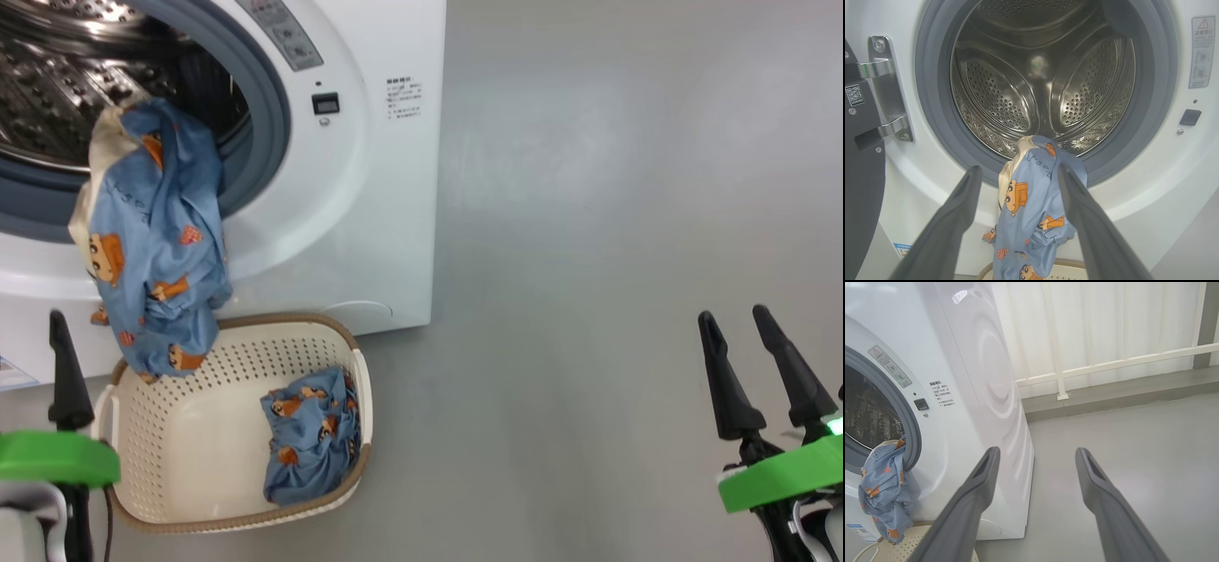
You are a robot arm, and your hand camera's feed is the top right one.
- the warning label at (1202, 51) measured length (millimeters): 83
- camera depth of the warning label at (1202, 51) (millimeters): 218
